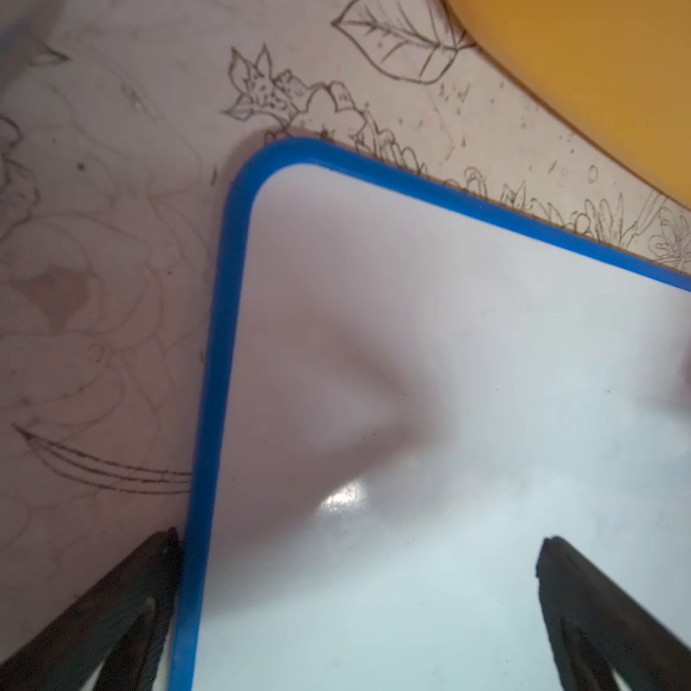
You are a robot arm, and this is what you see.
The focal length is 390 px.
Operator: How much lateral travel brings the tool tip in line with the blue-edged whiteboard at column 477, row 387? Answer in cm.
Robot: Right by 4.1 centimetres.
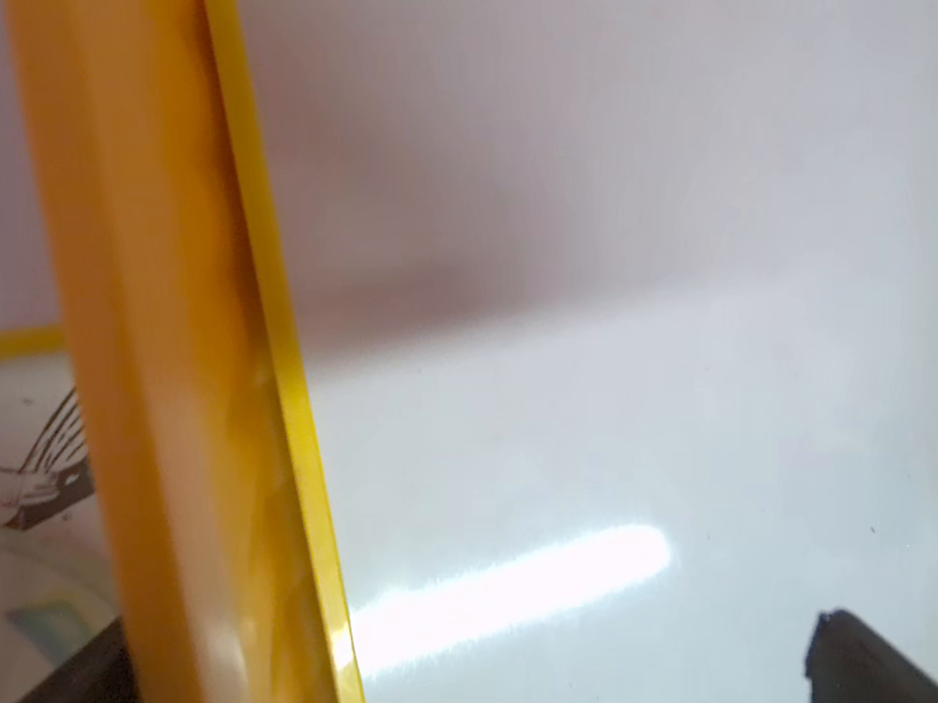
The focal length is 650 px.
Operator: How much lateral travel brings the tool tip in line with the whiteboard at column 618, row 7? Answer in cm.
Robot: Right by 2.7 centimetres.
